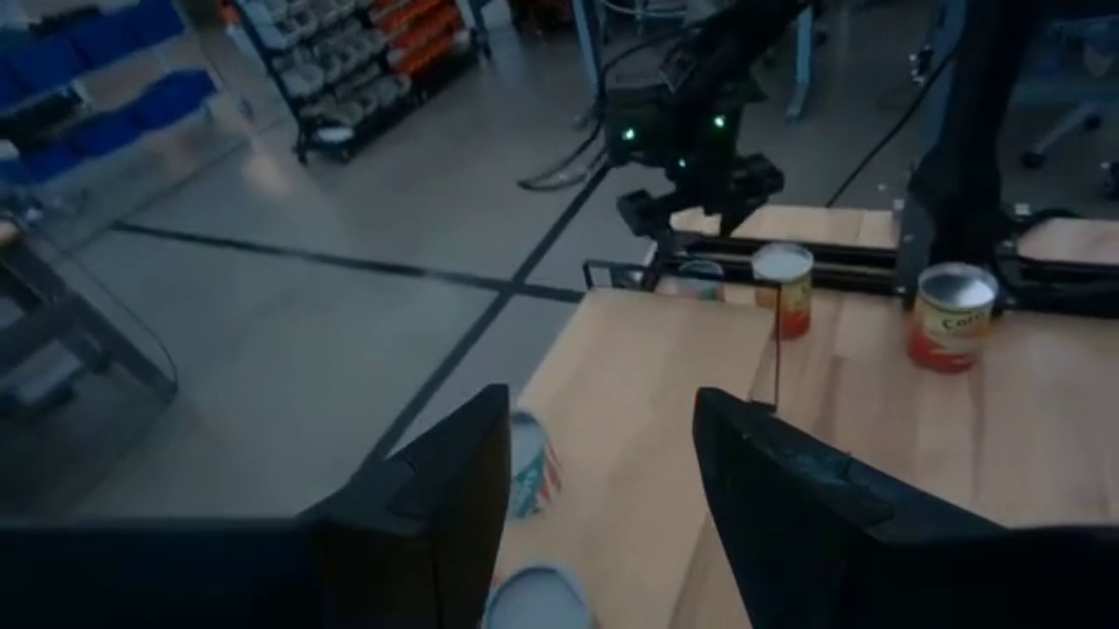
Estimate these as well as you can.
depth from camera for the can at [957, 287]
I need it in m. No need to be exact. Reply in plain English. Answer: The camera sees the can at [957, 287] at a depth of 0.58 m.
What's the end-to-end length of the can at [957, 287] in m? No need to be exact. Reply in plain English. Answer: Taking its longest dimension, the can at [957, 287] measures about 0.12 m.
